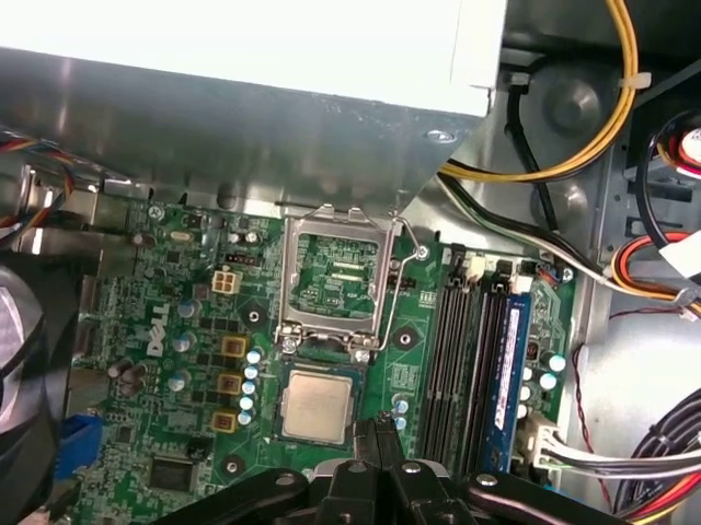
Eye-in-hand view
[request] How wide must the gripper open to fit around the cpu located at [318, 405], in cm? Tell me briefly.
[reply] The width of the cpu located at [318, 405] is 3.4 centimetres.
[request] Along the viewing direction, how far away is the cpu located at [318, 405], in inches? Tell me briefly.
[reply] The cpu located at [318, 405] sits 8.2 inches from the camera.
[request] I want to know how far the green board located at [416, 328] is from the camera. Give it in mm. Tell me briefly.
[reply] The distance between the lens and the green board located at [416, 328] is 215 millimetres.
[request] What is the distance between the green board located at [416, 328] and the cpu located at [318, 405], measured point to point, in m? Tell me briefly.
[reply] From the green board located at [416, 328] to the cpu located at [318, 405] it is 0.061 metres.
